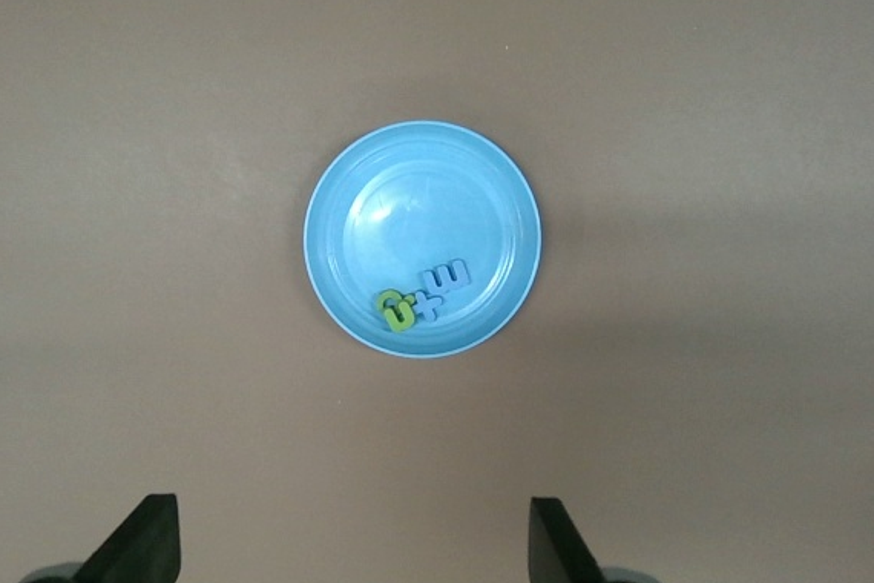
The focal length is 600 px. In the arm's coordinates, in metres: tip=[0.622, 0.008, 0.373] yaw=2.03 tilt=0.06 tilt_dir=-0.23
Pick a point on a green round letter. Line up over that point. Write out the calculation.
Green round letter: at (396, 309)
Where the gripper would land: (395, 321)
Error right in the picture ≈ 0.001 m
Error up in the picture ≈ 0.009 m
Picture right, in the arm's axes = (cos(yaw), sin(yaw)) = (cos(2.03), sin(2.03)) = (-0.443, 0.896)
Picture up, in the arm's axes = (-sin(yaw), cos(yaw)) = (-0.896, -0.443)
Move = error right × picture right + error up × picture up = 0.001 × (-0.443, 0.896) + 0.009 × (-0.896, -0.443) = (-0.009, -0.003) m
Target = tip + move = (0.622, 0.008) + (-0.009, -0.003) = (0.613, 0.005) m
Length of the move = √((-0.009)² + (-0.003)²) = 0.009 m
Already lined up (within 0.02 m)? 0.009 < 0.02, so yes
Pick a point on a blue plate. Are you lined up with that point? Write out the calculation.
Blue plate: at (356, 191)
Where the gripper would land: (395, 321)
Error right in the picture ≈ -0.031 m
Error up in the picture ≈ 0.113 m
Picture right, in the arm's axes = (cos(yaw), sin(yaw)) = (cos(2.03), sin(2.03)) = (-0.443, 0.896)
Picture up, in the arm's axes = (-sin(yaw), cos(yaw)) = (-0.896, -0.443)
Move = error right × picture right + error up × picture up = -0.031 × (-0.443, 0.896) + 0.113 × (-0.896, -0.443) = (-0.088, -0.078) m
Target = tip + move = (0.622, 0.008) + (-0.088, -0.078) = (0.534, -0.070) m
Length of the move = √((-0.088)² + (-0.078)²) = 0.118 m
Lined up (within 0.02 m)? 0.118 ≥ 0.02, so no
